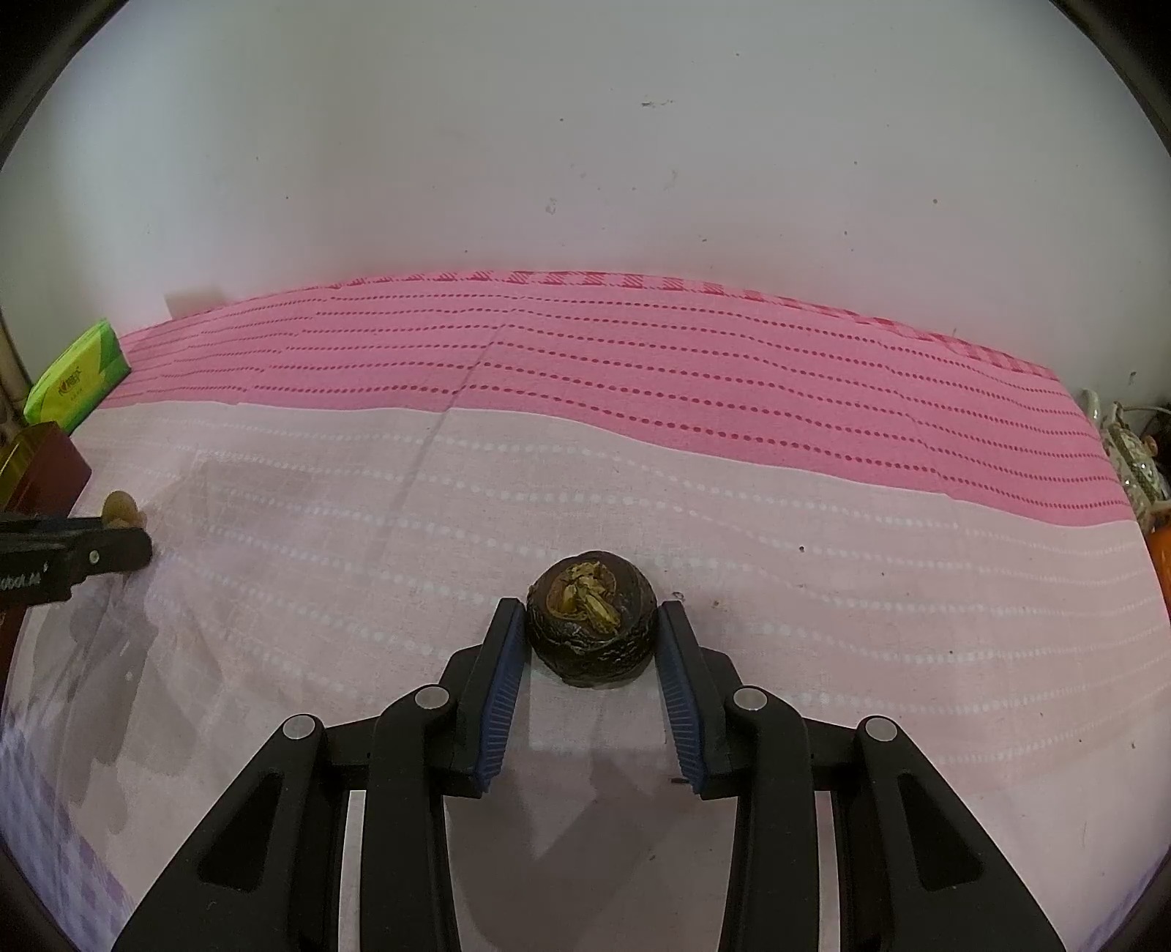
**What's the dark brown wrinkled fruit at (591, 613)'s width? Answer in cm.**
Roughly 3.5 centimeters.

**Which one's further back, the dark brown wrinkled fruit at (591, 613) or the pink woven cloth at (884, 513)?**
The pink woven cloth.

